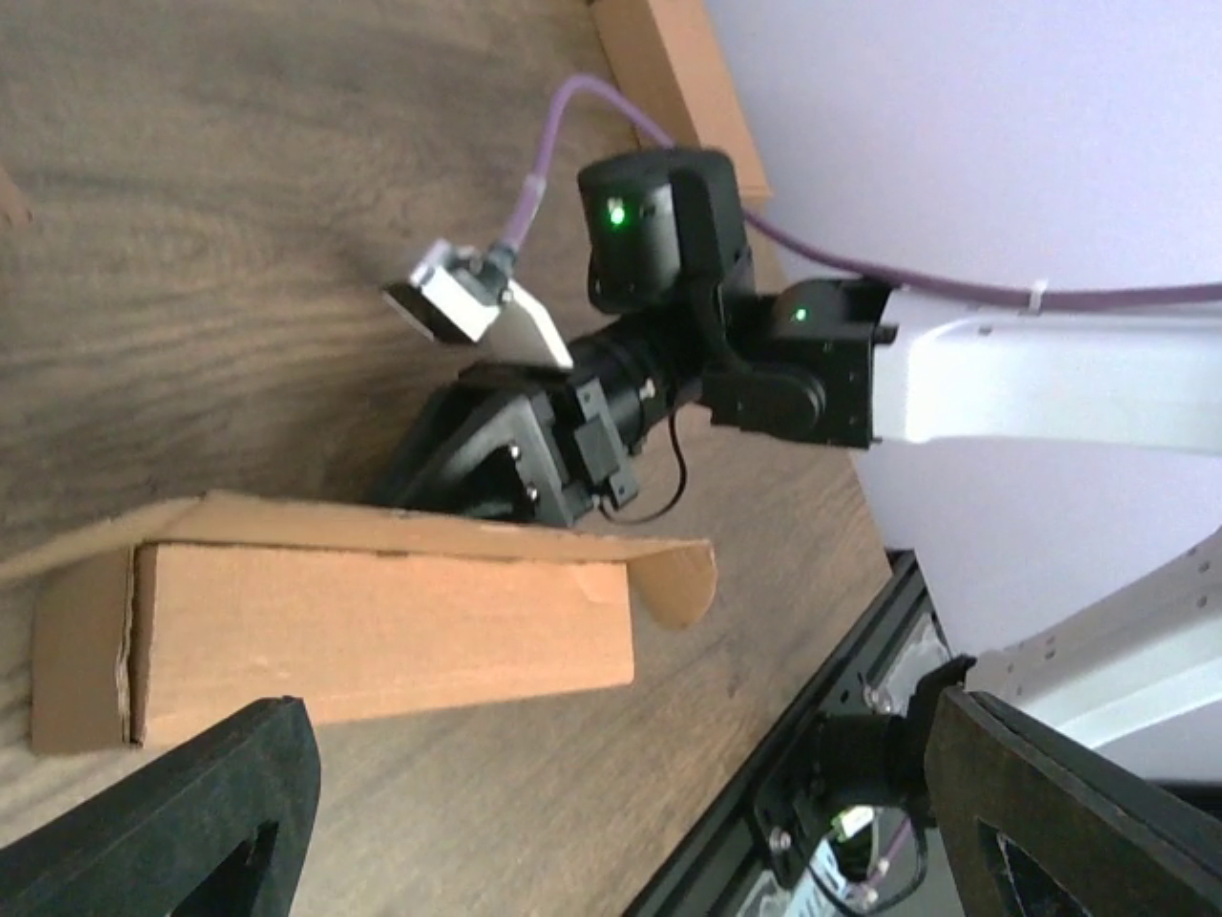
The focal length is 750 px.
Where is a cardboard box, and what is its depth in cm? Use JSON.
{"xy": [184, 610], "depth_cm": 18.5}
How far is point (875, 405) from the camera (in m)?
0.327
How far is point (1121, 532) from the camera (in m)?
0.679
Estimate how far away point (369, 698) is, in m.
0.216
